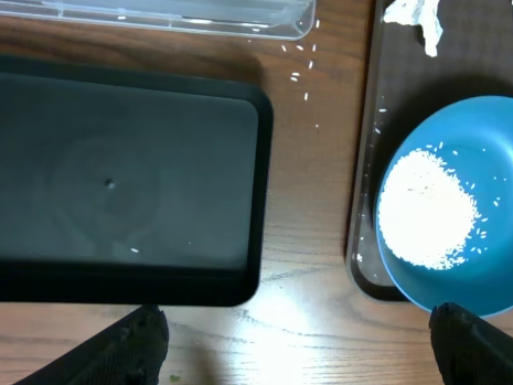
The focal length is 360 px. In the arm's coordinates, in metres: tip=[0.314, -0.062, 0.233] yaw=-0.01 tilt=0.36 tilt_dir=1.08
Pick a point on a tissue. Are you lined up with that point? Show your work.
Tissue: at (415, 15)
Where the gripper would land: (251, 199)
Error right in the picture ≈ 0.148 m
Error up in the picture ≈ 0.165 m
Picture right, in the arm's axes = (cos(yaw), sin(yaw)) = (cos(-0.01), sin(-0.01)) = (1.000, -0.010)
Picture up, in the arm's axes = (-sin(yaw), cos(yaw)) = (0.010, 1.000)
Move = error right × picture right + error up × picture up = 0.148 × (1.000, -0.010) + 0.165 × (0.010, 1.000) = (0.150, 0.164) m
New position = tip + move = (0.314, -0.062) + (0.150, 0.164) = (0.464, 0.102) m
Distance to move = √(0.150² + 0.164²) = 0.222 m
Lined up (within 0.02 m)? 0.222 ≥ 0.02, so no
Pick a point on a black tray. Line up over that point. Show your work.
Black tray: at (106, 162)
Where the gripper would land: (251, 199)
Error right in the picture ≈ -0.121 m
Error up in the picture ≈ 0.034 m
Picture right, in the arm's axes = (cos(yaw), sin(yaw)) = (cos(-0.01), sin(-0.01)) = (1.000, -0.010)
Picture up, in the arm's axes = (-sin(yaw), cos(yaw)) = (0.010, 1.000)
Move = error right × picture right + error up × picture up = -0.121 × (1.000, -0.010) + 0.034 × (0.010, 1.000) = (-0.121, 0.035) m
New position = tip + move = (0.314, -0.062) + (-0.121, 0.035) = (0.193, -0.027) m
Distance to move = √((-0.121)² + 0.035²) = 0.126 m
Already lined up (within 0.02 m)? 0.126 ≥ 0.02, so no
